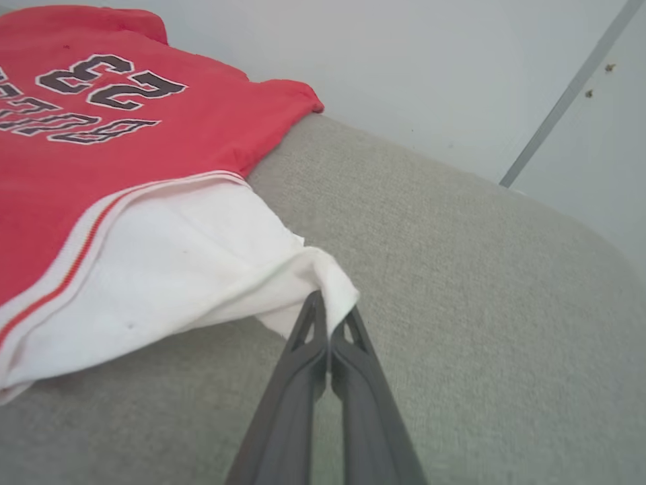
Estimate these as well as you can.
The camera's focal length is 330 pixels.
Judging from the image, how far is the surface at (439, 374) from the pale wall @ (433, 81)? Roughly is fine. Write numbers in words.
Four hundred twenty-nine millimetres.

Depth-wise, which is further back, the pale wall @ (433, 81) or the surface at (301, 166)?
The pale wall @ (433, 81).

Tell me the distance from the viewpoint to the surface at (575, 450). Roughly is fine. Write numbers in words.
One hundred seventy-four millimetres.

